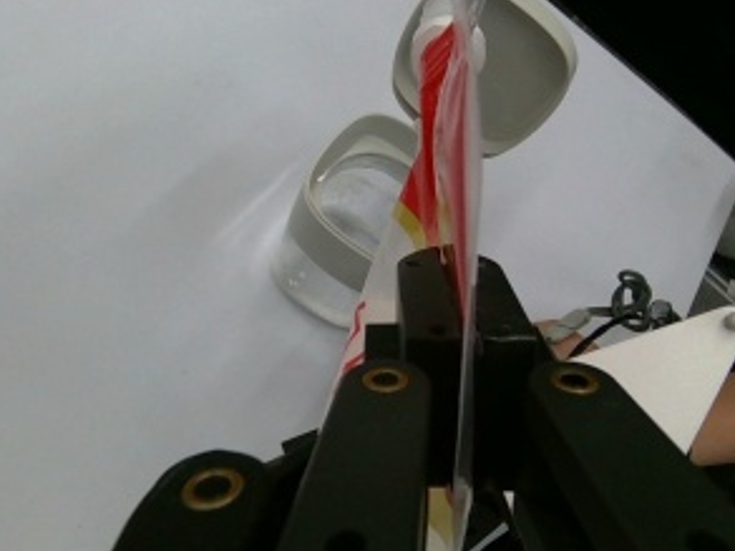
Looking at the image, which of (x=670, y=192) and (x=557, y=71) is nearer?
(x=557, y=71)

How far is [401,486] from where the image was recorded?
57 mm

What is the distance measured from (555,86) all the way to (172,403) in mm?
243

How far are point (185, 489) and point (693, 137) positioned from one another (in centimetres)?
55.9

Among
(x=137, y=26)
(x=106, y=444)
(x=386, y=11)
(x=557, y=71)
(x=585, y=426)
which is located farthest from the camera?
(x=386, y=11)

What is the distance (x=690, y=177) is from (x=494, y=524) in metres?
0.40

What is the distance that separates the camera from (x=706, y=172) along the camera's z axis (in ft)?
1.58

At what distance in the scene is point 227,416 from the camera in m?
0.30

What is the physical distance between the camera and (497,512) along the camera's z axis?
20.5cm

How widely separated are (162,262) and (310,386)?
110mm

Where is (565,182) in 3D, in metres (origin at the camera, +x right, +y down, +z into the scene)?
(0.156, -0.073, 0.426)

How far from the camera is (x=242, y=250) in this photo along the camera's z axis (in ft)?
1.09

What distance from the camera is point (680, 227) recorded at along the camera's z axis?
1.479ft

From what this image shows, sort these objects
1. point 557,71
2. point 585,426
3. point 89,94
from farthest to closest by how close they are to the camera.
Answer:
point 89,94 > point 557,71 > point 585,426

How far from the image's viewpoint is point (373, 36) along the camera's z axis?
0.42m

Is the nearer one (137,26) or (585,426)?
(585,426)

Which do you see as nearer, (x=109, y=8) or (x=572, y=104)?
(x=109, y=8)

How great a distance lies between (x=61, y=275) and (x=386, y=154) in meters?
0.18

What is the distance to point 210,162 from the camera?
34.6cm

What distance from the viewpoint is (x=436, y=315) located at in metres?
0.09

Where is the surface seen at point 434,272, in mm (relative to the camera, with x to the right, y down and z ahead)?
(14, 0, 111)

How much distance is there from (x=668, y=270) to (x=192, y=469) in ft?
1.49

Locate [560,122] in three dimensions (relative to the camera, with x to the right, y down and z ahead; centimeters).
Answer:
(15.9, -12.6, 44.4)
